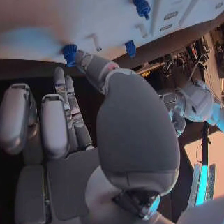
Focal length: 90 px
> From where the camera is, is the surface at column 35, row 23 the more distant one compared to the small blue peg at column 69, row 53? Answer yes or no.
no
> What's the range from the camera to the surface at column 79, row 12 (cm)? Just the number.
6.2
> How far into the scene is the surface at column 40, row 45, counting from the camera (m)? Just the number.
0.074
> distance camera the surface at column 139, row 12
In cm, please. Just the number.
7.1
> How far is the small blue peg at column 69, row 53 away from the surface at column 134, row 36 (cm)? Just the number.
12.6
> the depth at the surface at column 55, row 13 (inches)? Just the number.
1.9
